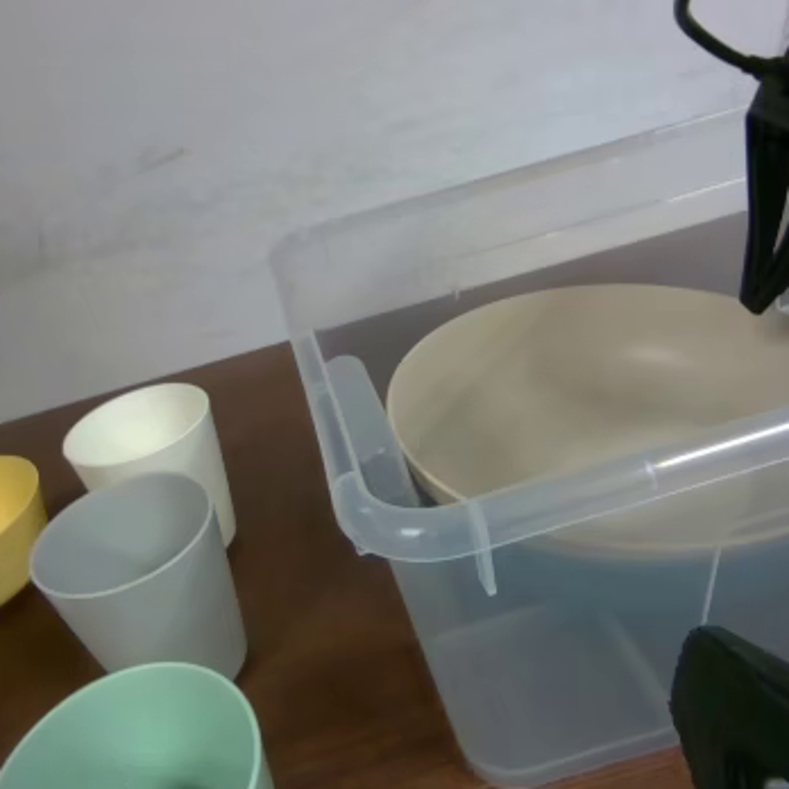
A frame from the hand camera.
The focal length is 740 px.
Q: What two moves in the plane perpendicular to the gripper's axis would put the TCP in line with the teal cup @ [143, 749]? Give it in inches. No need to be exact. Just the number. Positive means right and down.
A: -2, 5
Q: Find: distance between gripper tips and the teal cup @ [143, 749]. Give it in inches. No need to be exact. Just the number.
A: 7
